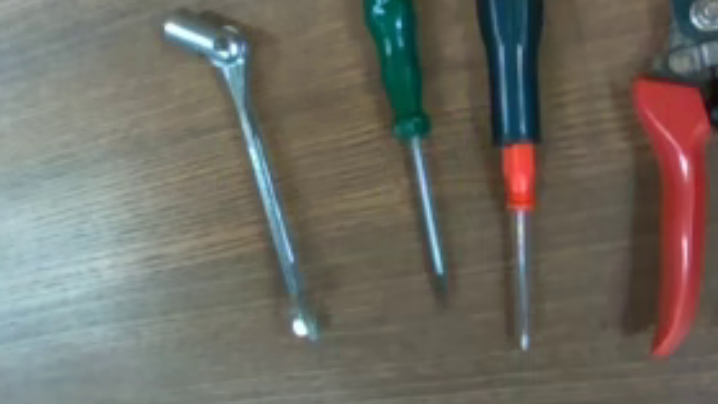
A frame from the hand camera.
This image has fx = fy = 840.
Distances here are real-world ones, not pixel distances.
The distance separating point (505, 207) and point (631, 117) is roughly 5.5 cm.
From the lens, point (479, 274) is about 32.3 cm away.
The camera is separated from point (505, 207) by 32.1 cm.
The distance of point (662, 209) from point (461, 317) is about 8.1 cm.
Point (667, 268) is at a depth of 29.8 cm.
